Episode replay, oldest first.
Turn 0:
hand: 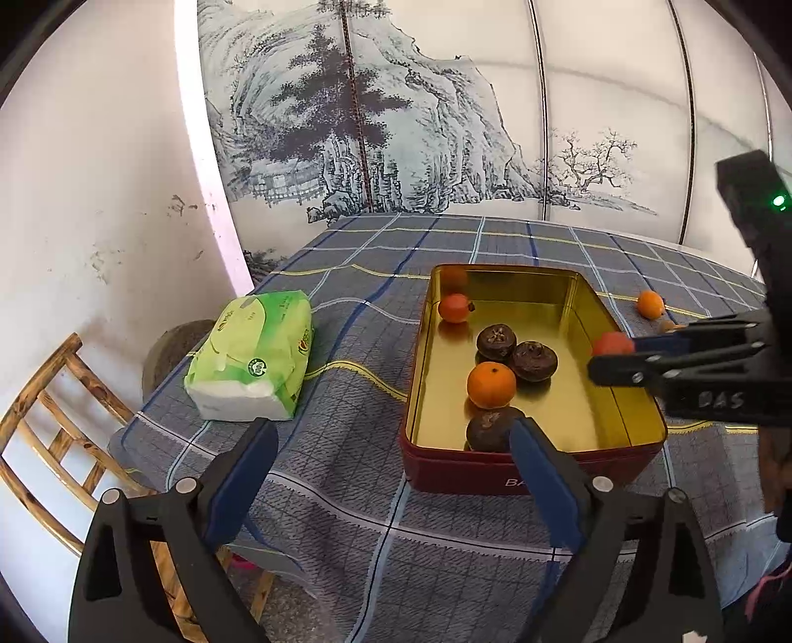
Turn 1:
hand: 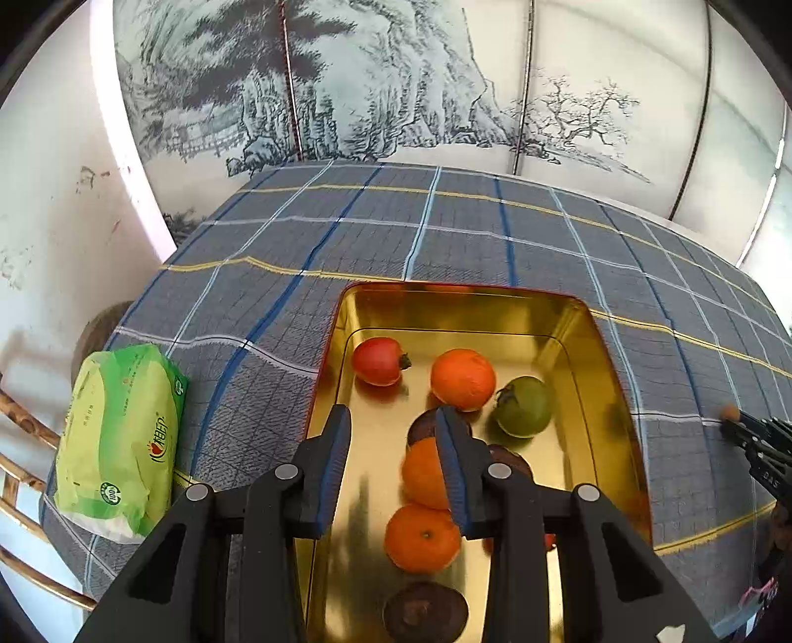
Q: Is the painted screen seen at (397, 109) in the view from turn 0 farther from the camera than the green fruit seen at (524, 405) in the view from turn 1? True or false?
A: True
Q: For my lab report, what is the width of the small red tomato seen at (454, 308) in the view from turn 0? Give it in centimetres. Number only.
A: 3.4
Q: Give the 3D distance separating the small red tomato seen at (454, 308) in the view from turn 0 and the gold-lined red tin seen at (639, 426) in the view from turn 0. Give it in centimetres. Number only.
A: 21.0
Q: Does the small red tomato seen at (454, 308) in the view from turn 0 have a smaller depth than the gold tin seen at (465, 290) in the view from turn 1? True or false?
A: False
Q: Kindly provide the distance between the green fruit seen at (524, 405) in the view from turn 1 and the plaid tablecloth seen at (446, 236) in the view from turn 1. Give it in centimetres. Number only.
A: 22.6
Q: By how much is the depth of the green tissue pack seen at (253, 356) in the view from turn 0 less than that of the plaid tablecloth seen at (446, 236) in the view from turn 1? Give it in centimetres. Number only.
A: 9.5
